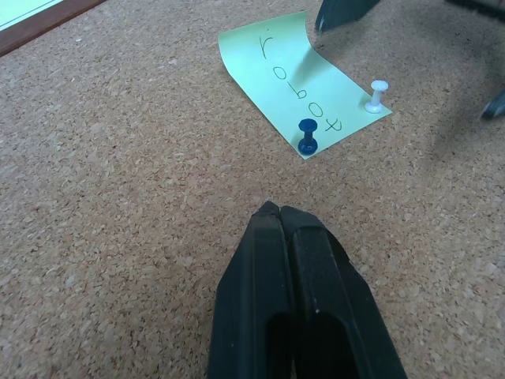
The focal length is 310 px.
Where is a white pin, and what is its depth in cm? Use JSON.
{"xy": [378, 94], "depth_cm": 13.4}
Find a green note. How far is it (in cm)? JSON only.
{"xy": [296, 88], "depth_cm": 14.8}
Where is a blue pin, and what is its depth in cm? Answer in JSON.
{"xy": [307, 134], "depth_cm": 12.1}
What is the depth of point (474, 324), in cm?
8.9
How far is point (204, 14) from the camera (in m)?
0.187
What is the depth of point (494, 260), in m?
0.100
